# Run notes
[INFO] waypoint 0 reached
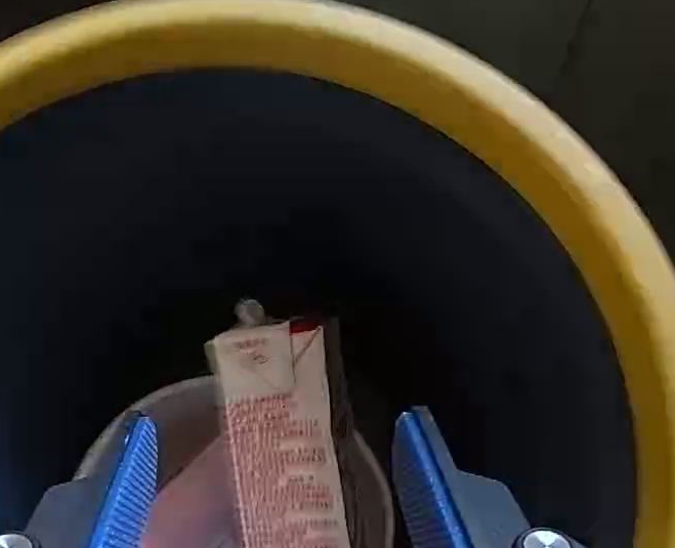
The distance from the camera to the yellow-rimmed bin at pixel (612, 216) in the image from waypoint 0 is 0.143 m.
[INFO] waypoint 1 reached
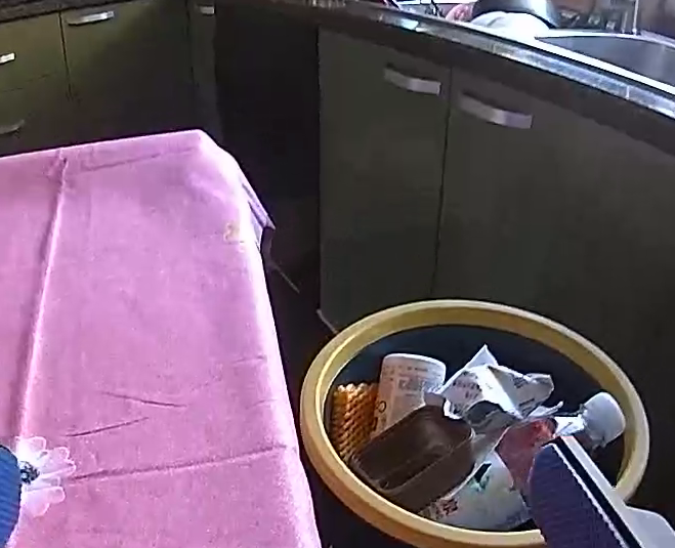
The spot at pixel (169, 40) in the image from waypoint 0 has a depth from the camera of 0.166 m.
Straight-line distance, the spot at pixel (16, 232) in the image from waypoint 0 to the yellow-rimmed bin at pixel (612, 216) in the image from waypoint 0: 0.182 m.
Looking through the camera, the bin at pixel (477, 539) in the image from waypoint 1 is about 0.304 m away.
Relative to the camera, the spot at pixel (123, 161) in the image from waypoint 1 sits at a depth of 0.583 m.
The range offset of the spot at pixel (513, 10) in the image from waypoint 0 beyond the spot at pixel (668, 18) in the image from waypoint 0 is 0.104 m.
